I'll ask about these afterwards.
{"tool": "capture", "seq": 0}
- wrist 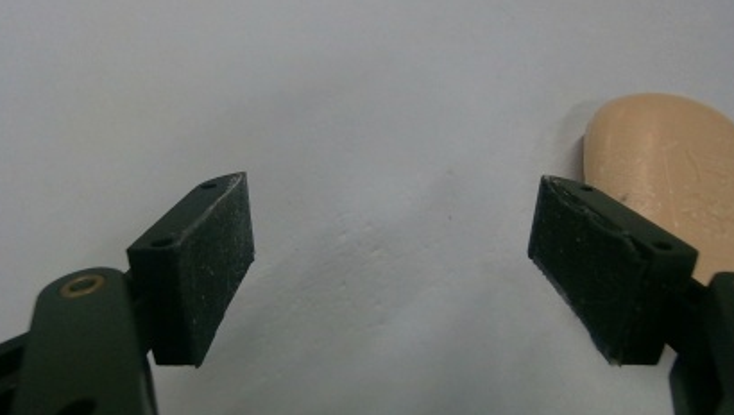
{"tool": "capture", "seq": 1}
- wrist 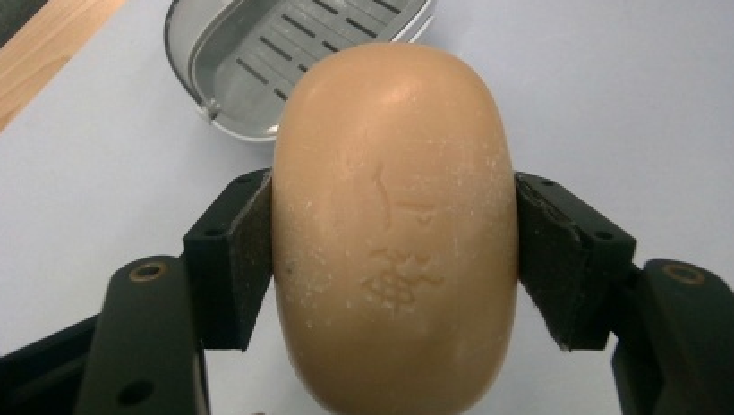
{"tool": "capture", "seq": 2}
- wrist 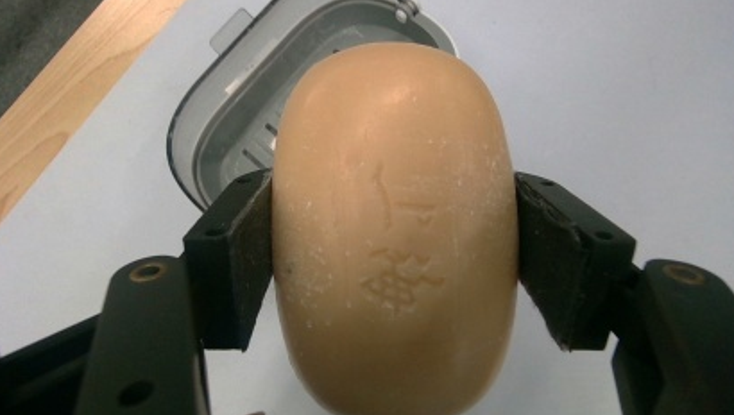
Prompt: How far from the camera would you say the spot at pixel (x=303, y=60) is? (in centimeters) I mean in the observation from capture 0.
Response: 16.4cm

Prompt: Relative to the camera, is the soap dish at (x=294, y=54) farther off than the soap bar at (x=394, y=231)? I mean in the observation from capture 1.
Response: Yes

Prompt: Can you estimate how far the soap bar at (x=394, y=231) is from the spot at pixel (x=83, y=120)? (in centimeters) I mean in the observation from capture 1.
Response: 23.4cm

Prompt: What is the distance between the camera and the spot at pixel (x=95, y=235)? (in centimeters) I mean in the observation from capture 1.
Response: 21.3cm

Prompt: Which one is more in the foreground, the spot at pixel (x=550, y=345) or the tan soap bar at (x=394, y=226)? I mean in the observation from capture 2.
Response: The tan soap bar at (x=394, y=226)

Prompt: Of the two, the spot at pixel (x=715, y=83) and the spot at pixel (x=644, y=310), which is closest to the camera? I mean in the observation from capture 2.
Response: The spot at pixel (x=644, y=310)

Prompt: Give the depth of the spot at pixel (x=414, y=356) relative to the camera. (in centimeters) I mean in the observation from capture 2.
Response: 7.8cm

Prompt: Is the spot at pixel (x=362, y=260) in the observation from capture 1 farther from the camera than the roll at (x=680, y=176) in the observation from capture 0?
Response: No

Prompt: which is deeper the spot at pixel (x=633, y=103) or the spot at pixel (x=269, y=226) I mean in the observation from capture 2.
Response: The spot at pixel (x=633, y=103)

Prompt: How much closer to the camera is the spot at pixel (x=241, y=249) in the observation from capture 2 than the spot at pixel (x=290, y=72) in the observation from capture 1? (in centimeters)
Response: 12.1cm

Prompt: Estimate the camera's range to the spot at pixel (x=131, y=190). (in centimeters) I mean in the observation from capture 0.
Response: 13.4cm

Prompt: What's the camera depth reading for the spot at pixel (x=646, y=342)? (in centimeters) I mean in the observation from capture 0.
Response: 7.3cm

